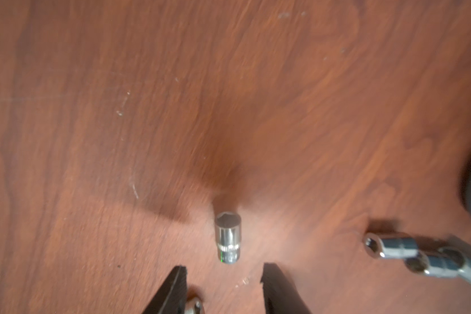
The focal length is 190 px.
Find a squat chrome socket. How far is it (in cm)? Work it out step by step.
Location: (392, 246)
Edge pixels: (390, 258), (391, 234)
Size in the image = √((391 − 390)² + (258 − 234)²) = 24 px
Real size ≈ 1.5 cm
Distance = focal length × real size ÷ size in the image = 190 × 1.5 ÷ 24 = 11.9 cm
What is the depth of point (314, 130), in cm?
11.1
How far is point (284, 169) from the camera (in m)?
0.116
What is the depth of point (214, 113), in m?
0.103
